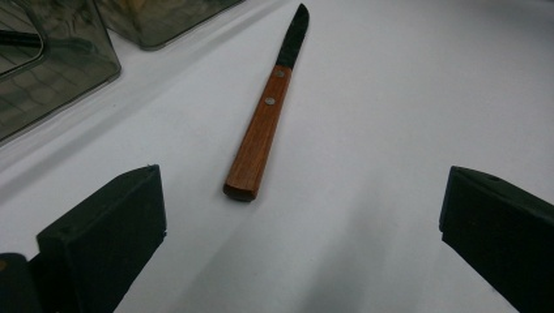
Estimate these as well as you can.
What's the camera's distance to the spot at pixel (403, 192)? 146 millimetres
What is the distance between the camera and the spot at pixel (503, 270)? 68 millimetres
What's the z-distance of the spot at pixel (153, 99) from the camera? 171 millimetres
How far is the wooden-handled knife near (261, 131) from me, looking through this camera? 151 millimetres
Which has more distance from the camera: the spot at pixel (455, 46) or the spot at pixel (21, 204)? The spot at pixel (455, 46)
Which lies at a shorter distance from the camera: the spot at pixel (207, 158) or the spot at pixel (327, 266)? The spot at pixel (327, 266)
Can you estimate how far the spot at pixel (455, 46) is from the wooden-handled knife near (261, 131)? 200 millimetres
